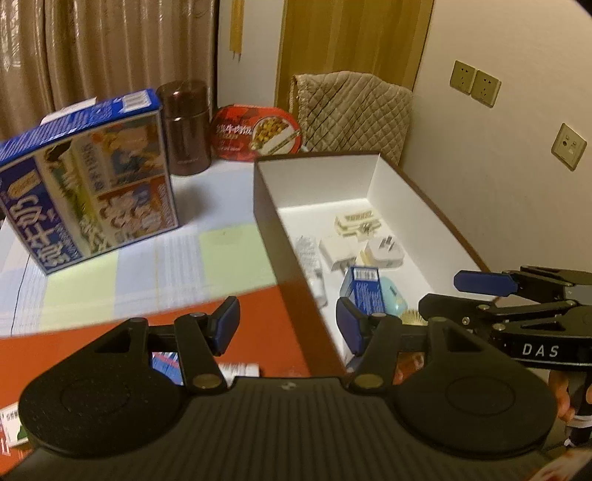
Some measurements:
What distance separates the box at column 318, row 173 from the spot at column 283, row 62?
About 0.338 m.
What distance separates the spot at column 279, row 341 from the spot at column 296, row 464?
About 0.315 m.
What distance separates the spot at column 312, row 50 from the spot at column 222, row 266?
About 0.566 m.
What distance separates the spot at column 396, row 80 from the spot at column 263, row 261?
About 0.733 m.
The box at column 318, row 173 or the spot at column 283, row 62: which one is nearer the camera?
The box at column 318, row 173 is the nearer one.
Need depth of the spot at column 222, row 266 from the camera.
Depth: 0.410 m.
